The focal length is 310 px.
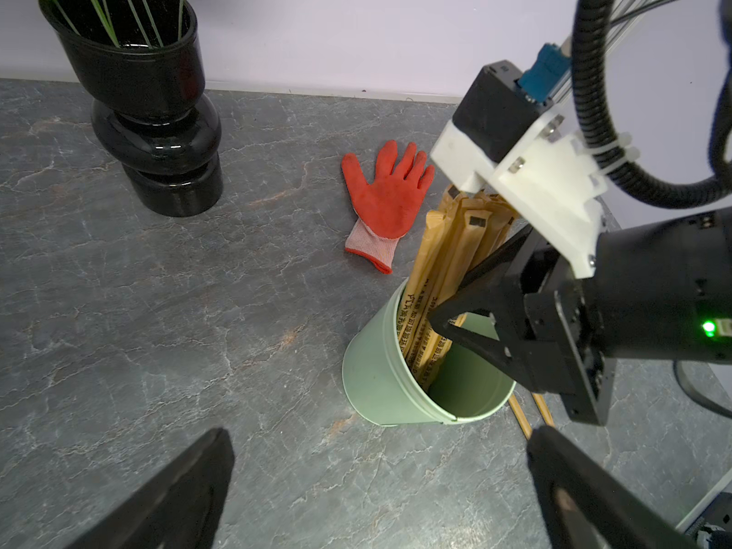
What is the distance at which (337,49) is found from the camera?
0.493 m

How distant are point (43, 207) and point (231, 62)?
29.8 centimetres

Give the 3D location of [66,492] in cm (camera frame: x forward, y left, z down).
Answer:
(24.6, 23.1, 15.7)

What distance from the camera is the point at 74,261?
1.019 ft

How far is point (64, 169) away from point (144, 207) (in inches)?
3.52

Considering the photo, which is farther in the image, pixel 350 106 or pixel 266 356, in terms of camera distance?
pixel 350 106

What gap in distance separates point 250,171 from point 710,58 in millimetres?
769

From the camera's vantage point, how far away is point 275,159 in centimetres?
43.1

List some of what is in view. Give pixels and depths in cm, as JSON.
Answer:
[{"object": "storage container", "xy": [374, 380], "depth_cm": 24.8}, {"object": "counter", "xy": [122, 332], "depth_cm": 29.8}, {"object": "red glove", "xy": [385, 200], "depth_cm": 44.5}]

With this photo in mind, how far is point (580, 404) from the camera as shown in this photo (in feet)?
0.434

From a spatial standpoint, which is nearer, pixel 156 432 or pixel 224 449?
pixel 224 449

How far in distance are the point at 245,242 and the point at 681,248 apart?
1.203 ft

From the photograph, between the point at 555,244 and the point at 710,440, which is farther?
the point at 710,440

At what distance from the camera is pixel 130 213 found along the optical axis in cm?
34.5

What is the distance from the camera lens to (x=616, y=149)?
0.112m

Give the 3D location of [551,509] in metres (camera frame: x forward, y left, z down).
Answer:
(0.084, -0.051, 0.060)

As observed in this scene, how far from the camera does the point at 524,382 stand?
0.149 m

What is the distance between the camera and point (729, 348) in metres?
0.100
